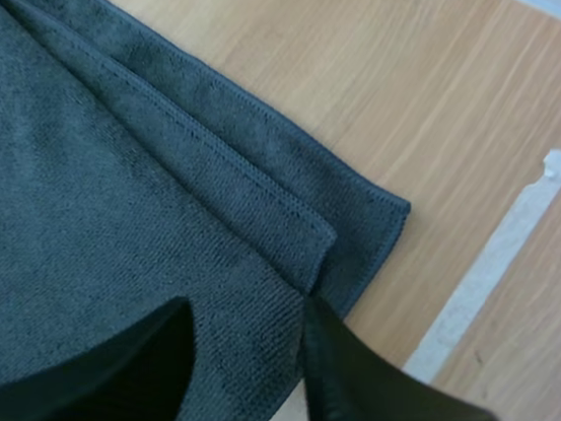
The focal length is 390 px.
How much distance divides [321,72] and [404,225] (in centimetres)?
8.5

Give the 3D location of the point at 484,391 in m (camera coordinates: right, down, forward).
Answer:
(0.080, 0.070, 0.149)

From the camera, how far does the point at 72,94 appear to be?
20.7 cm

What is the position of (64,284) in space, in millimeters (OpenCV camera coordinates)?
(-102, 35, 189)

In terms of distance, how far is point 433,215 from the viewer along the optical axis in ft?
0.546

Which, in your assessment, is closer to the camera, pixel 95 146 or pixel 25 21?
pixel 95 146

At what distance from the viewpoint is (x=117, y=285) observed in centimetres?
18.2

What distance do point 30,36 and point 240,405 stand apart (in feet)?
0.739

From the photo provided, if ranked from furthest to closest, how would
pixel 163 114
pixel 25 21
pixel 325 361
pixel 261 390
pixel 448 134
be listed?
pixel 25 21, pixel 163 114, pixel 448 134, pixel 261 390, pixel 325 361

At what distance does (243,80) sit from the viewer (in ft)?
0.651

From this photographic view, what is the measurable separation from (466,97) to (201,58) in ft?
0.436

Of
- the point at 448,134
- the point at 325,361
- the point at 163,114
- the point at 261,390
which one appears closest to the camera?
the point at 325,361

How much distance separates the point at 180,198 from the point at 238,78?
2.68 inches

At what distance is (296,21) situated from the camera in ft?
0.653

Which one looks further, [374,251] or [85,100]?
[85,100]

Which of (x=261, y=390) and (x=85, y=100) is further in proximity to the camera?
(x=85, y=100)

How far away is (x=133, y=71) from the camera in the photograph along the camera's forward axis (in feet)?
0.687

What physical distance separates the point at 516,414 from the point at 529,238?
68mm

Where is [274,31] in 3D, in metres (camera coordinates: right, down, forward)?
(-0.003, -0.092, 0.200)

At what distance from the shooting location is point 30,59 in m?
0.215

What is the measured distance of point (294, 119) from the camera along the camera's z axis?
0.189 metres

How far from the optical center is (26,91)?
0.211m

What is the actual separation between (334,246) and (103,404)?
11.7cm
